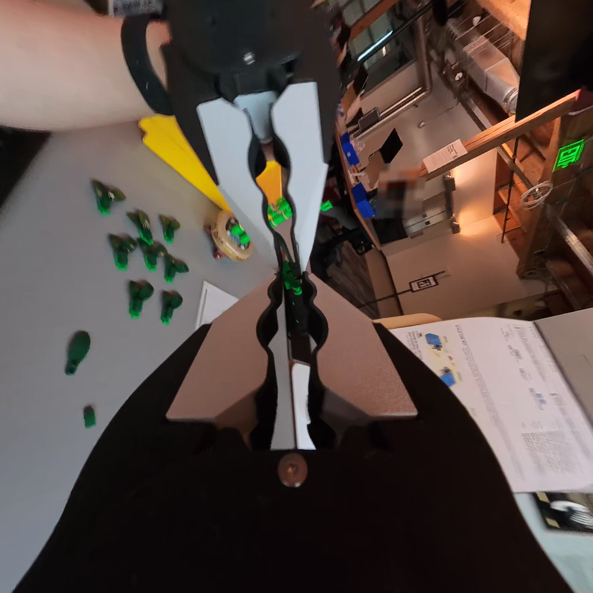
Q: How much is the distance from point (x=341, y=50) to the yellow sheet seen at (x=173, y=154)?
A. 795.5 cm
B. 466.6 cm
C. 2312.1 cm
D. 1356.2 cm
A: B
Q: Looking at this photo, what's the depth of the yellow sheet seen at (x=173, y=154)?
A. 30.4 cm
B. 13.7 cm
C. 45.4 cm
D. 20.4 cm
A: C
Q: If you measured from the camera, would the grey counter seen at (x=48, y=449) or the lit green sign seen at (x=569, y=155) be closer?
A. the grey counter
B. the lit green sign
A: A
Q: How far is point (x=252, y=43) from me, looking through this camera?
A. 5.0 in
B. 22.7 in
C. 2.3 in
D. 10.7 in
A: A
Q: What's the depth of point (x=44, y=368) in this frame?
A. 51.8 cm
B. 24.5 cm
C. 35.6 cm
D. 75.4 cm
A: B
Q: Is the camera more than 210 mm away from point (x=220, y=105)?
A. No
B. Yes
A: A
